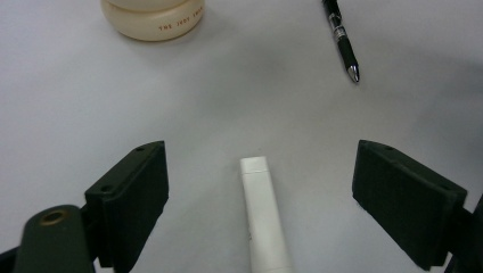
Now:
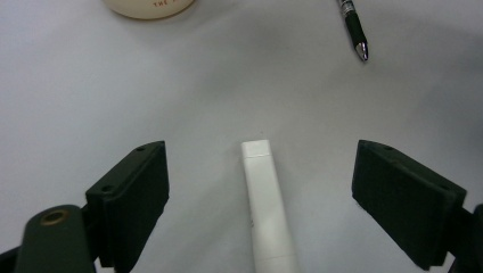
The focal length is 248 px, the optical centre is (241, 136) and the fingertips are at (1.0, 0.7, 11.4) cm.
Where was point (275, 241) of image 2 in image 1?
[272, 253]
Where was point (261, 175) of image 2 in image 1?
[259, 190]
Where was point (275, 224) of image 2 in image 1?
[272, 237]
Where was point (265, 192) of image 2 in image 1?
[263, 206]
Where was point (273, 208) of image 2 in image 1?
[271, 222]
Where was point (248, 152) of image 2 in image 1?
[246, 168]
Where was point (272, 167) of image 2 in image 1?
[270, 182]
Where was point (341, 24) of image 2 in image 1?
[334, 48]
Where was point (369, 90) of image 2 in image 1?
[361, 110]
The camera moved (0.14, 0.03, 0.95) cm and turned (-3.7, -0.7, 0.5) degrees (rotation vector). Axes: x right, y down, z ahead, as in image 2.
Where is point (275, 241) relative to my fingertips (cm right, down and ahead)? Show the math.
In image 1: (272, 253)
Lens distortion: small
With the camera's turn undone = (272, 253) rotated by (3.7, 0.7, -0.5) degrees = (275, 234)
Shift in y = 234 - 241 = -7 px, too small to triangulate
Estimated depth ~ 13.3 cm
Right of the camera = (x - centre x) * depth / focal length = (275 - 241) * 13.3 / 248 = 1.8 cm
Down from the camera = (y - centre y) * depth / focal length = (241 - 136) * 13.3 / 248 = 5.6 cm
From the fingertips = (right, down, depth) - fingertips = (1.8, 5.6, 13.3) - (1.0, 0.7, 11.4) = (0.8, 4.9, 1.9) cm
Between the fingers? no
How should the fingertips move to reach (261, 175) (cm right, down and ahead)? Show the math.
In image 1: (259, 190)
Lens distortion: small
With the camera's turn undone = (259, 190) rotated by (3.7, 0.7, -0.5) degrees = (262, 173)
Shift in y = 173 - 175 = -2 px, too small to triangulate
Estimated depth ~ 15.1 cm
Right of the camera = (x - centre x) * depth / focal length = (261 - 241) * 15.1 / 248 = 1.2 cm
Down from the camera = (y - centre y) * depth / focal length = (175 - 136) * 15.1 / 248 = 2.4 cm
From the fingertips = (right, down, depth) - fingertips = (1.2, 2.4, 15.1) - (1.0, 0.7, 11.4) = (0.2, 1.7, 3.7) cm
Between the fingers? no
